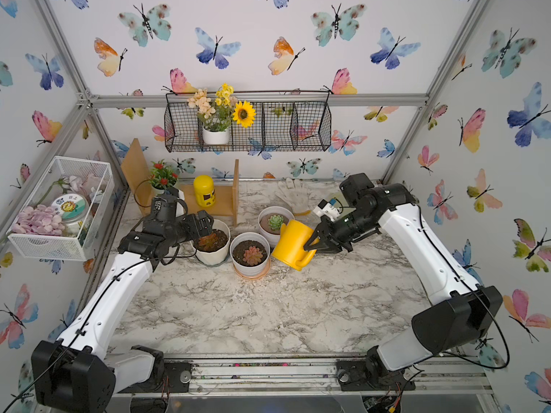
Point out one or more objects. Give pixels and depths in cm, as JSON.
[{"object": "pink artificial flower bunch", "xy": [34, 219], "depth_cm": 59.5}, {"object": "white pot artificial flowers", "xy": [217, 113], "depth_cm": 87.7}]
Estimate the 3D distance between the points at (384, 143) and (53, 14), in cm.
119.4
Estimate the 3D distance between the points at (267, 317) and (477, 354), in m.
0.601
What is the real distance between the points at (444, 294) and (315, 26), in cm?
77.1
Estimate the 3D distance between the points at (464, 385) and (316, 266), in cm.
49.1
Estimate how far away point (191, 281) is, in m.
0.937
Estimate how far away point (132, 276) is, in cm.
49.0
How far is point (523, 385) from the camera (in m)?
0.642
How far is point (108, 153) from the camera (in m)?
1.101
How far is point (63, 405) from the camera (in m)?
0.415
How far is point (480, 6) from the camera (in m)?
0.735
